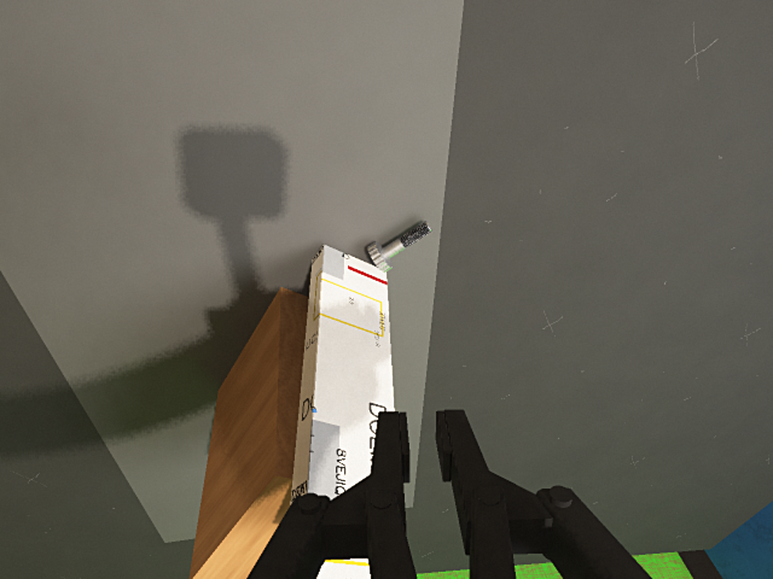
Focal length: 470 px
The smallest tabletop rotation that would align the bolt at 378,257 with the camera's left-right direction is 33 degrees.
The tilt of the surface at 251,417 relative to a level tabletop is 90 degrees.
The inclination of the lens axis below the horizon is 51 degrees.
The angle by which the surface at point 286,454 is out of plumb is 0 degrees.
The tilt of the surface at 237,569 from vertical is 90 degrees.
